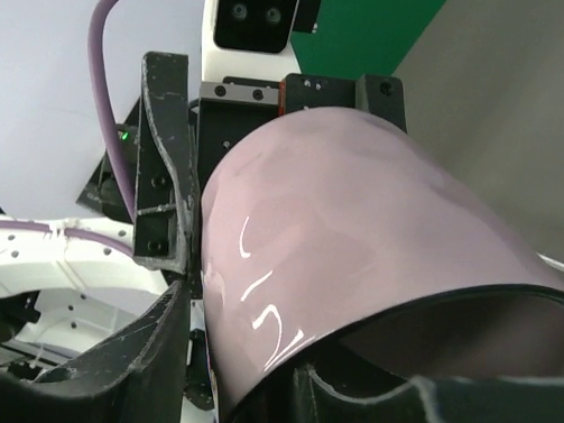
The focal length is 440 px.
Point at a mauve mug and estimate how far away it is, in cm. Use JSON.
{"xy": [339, 230], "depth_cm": 9.7}
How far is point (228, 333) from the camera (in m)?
0.103
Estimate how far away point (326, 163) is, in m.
0.113
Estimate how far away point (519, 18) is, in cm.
58.0
